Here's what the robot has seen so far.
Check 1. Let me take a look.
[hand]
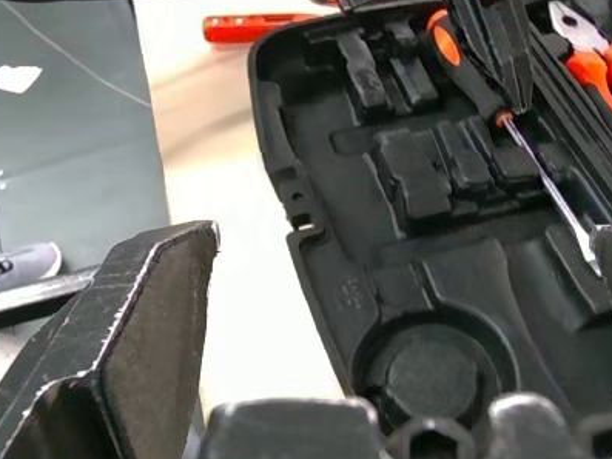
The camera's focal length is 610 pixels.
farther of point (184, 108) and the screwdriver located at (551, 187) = Point (184, 108).
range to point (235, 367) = 0.243 meters.
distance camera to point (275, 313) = 0.255 meters.
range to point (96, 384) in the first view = 0.061 meters.
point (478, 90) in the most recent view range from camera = 0.296 meters.
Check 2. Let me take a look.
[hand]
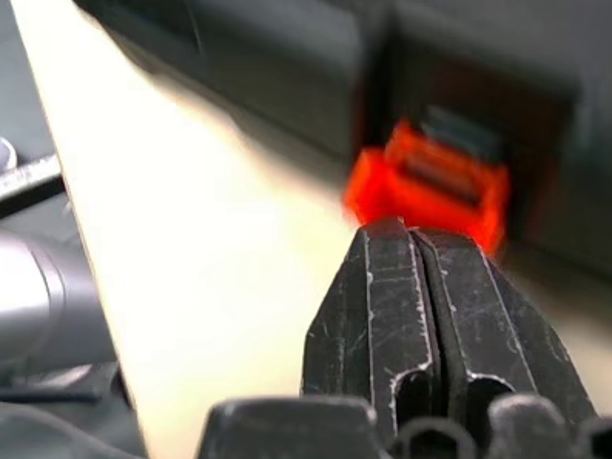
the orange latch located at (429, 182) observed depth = 0.106 meters.
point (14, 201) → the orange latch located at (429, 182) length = 1.043 meters.
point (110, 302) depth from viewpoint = 0.160 meters.
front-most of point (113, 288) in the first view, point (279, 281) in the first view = Point (113, 288) in the first view.
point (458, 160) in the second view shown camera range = 0.102 meters.
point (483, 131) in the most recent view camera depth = 0.110 meters.
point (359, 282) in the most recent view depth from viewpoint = 0.076 meters.
